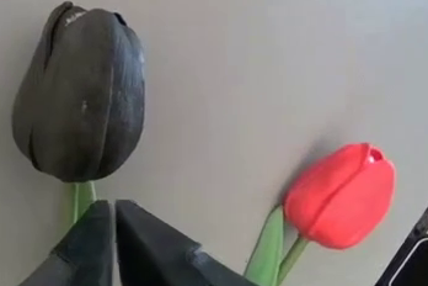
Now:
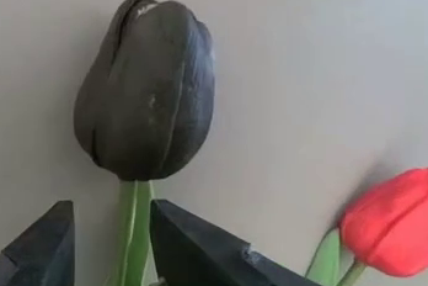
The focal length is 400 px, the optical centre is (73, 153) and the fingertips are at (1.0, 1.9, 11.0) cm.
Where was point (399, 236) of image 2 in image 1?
[335, 210]
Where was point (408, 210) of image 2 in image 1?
[343, 185]
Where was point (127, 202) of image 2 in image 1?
[70, 202]
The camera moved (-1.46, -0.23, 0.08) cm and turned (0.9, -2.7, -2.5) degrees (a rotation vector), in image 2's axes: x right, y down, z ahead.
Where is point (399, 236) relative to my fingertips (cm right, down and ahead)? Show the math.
Same point in image 1: (335, 210)
Lens distortion: small
Corrected for the turn = (335, 210) rotated by (-0.9, 2.7, 2.5) degrees = (361, 231)
Disparity in x = 361 - 399 = -38 px
Pixels from centre = 361 - 73 = 288 px
Depth = (focal length * move right - pixels from centre * move ahead) / disparity = (400 * (-1.46) - 288 * 0.08) / (-38) = (-584 - 23.04) / (-38) = -607.04 / (-38) = 16.0 cm
Right of the camera ~ 13.2 cm
Down from the camera ~ 3.4 cm
Offset = (right, down, depth) - fingertips = (13.2, 3.4, 16.0) - (1.0, 1.9, 11.0) = (12.2, 1.5, 5.0) cm
Between the fingers? no
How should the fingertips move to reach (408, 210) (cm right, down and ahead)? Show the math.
Same point in image 1: (343, 185)
Lens distortion: small
Corrected for the turn = (343, 185) rotated by (-0.9, 2.7, 2.5) degrees = (370, 205)
Disparity in x = 370 - 408 = -38 px
Pixels from centre = 370 - 73 = 297 px
Depth = (focal length * move right - pixels from centre * move ahead) / disparity = (400 * (-1.46) - 297 * 0.08) / (-38) = (-584 - 23.76) / (-38) = -607.76 / (-38) = 16.0 cm
Right of the camera ~ 13.6 cm
Down from the camera ~ 2.3 cm
Offset = (right, down, depth) - fingertips = (13.6, 2.3, 16.0) - (1.0, 1.9, 11.0) = (12.6, 0.4, 5.0) cm
Between the fingers? no
